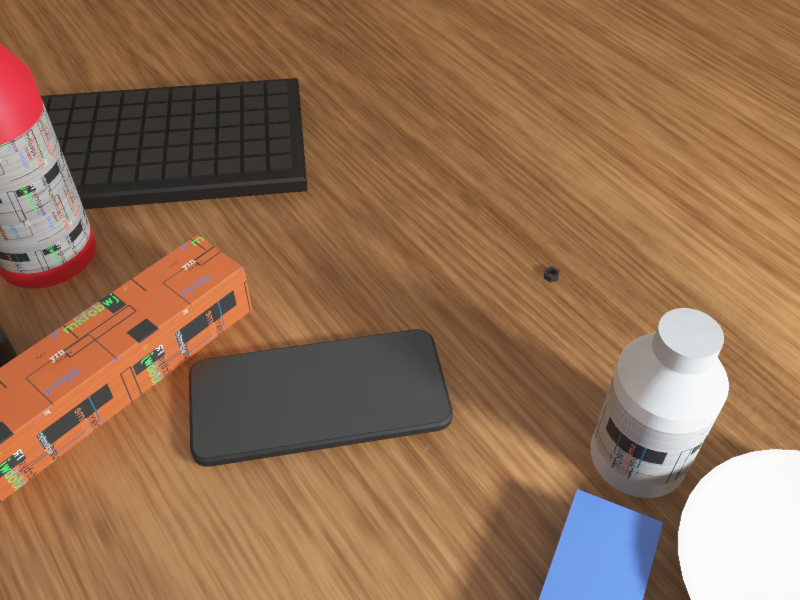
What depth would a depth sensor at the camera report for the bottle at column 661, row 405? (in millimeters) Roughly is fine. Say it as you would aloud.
Three hundred ninety-seven millimetres.

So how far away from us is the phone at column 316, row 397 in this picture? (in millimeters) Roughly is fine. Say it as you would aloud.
Four hundred eighty-seven millimetres.

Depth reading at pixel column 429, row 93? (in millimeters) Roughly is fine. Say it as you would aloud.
Seven hundred millimetres.

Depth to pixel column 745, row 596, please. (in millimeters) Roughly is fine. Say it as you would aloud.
Four hundred fifteen millimetres.

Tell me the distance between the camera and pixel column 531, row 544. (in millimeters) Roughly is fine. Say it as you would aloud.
Four hundred thirty-seven millimetres.

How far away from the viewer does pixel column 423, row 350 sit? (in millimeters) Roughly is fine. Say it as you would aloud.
Five hundred ten millimetres.

